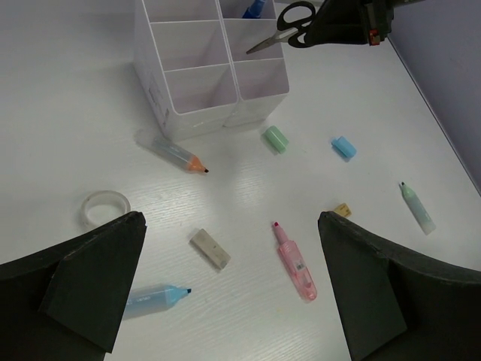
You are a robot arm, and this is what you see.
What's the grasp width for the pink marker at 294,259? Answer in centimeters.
2.8
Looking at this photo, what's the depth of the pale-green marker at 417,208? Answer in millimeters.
546
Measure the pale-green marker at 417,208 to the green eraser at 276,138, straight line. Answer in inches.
12.2
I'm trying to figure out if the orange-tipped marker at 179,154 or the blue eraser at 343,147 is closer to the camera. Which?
orange-tipped marker
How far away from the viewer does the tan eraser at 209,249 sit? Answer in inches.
14.5
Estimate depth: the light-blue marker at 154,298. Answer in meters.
0.320
